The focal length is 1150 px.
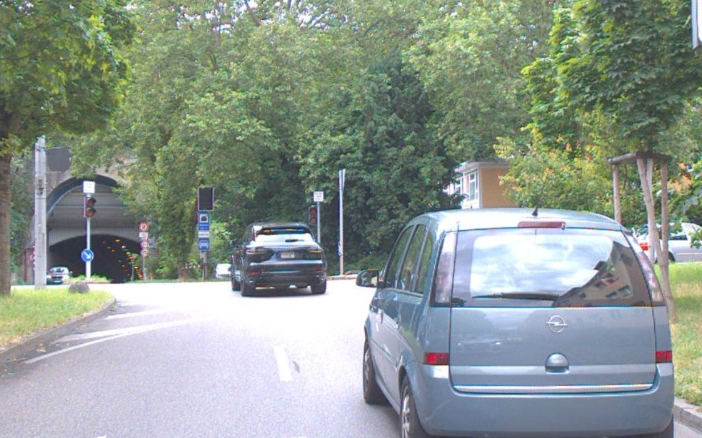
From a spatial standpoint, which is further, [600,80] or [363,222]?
[363,222]

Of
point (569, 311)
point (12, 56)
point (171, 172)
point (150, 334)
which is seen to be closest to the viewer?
point (569, 311)

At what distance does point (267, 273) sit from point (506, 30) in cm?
2158

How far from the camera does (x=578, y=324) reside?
629 centimetres

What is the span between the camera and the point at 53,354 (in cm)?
1356

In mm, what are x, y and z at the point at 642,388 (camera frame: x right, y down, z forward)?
(1581, 876, 6254)

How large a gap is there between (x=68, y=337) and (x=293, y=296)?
11.2m

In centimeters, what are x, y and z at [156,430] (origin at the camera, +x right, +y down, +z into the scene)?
(-144, 150, 857)

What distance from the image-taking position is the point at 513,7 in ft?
147

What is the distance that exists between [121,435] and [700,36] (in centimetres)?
576

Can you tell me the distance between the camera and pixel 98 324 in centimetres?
1864

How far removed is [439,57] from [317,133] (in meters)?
7.40

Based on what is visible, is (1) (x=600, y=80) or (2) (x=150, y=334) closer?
(1) (x=600, y=80)

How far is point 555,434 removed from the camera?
6.19m

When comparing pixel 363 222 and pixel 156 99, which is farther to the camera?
pixel 156 99

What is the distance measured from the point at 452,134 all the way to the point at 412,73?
3005 millimetres

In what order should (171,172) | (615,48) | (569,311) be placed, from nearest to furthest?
(569,311) → (615,48) → (171,172)

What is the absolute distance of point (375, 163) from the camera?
48.4m

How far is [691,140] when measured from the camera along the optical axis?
52188 mm

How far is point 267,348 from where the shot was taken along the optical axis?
14022 millimetres

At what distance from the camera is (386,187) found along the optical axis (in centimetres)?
4732

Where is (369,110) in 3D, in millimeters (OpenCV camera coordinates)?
(754, -4280, 47627)

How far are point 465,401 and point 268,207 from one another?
48.5m
